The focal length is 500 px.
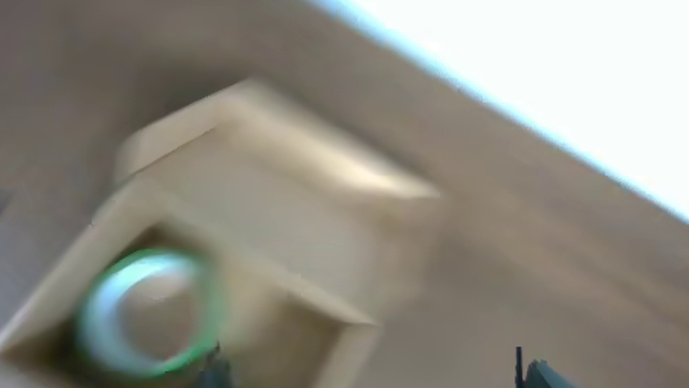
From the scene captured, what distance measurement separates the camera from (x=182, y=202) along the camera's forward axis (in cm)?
45.9

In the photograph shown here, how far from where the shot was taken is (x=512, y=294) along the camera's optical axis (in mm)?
462

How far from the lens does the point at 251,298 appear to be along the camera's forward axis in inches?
17.22

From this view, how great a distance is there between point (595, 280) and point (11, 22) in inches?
24.46

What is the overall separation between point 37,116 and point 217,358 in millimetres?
275

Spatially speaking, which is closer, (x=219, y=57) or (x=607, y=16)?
(x=607, y=16)

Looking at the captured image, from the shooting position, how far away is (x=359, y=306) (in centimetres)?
44.5

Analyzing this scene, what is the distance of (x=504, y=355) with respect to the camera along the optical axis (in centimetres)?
44.3

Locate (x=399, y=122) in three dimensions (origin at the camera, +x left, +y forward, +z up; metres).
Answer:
(-0.057, 0.508, 0.073)

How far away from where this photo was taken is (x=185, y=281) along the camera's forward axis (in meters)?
0.43

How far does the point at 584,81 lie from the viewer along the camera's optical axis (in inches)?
16.87

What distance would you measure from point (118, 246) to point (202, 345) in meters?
0.10

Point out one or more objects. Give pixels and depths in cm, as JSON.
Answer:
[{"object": "box", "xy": [339, 261], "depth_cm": 45.6}]

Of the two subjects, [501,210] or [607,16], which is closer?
[607,16]

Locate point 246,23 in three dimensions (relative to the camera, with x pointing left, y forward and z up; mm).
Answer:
(101, 527, 177)

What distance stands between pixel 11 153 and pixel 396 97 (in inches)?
14.13

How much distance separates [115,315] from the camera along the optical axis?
0.39 m

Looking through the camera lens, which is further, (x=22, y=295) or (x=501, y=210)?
(x=501, y=210)
